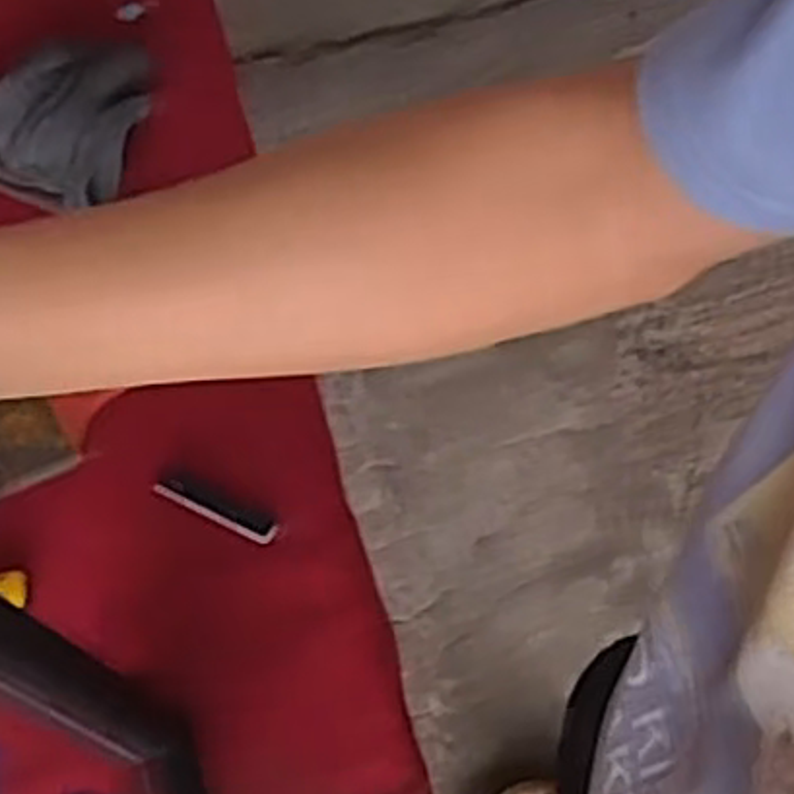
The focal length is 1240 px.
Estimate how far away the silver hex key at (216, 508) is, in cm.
77.9
